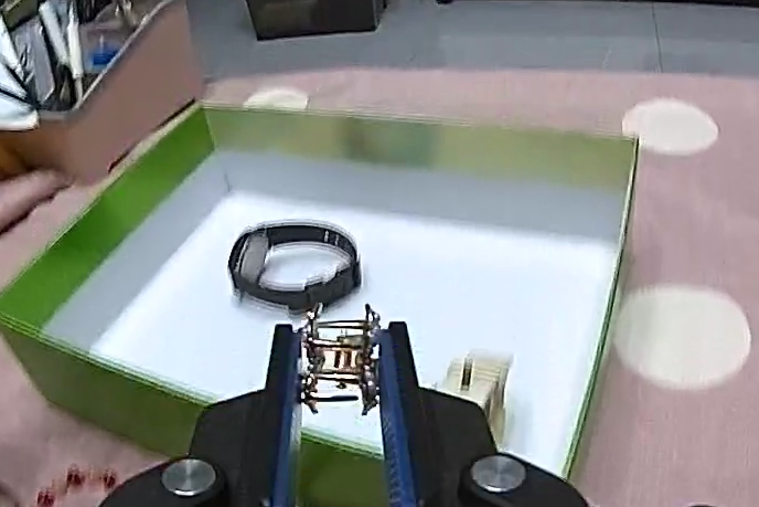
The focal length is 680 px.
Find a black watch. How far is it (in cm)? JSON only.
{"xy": [253, 249], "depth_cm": 38.3}
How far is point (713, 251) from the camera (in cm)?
34.3
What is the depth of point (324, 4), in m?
1.853
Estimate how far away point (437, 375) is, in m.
0.314
